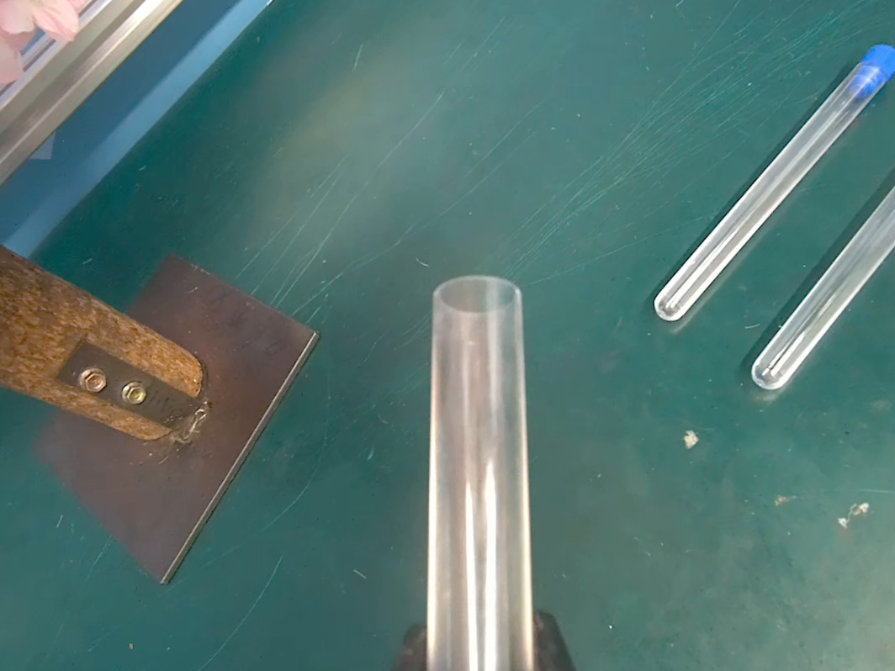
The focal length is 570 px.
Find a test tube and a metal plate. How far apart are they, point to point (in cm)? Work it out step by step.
Test tube: pixel (867, 76), depth ≈ 26.1 cm
Metal plate: pixel (150, 486), depth ≈ 30.0 cm
Difference in the image plane ≈ 40.0 cm
Depth difference = 30.0 − 26.1 = 3.9 cm
Straight-line distance = √(difference in the image plane² + depth difference²) = √(40.0² + 3.9²) = 40.2 cm
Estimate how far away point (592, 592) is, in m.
0.222
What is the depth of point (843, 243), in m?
0.244
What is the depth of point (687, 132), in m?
0.289
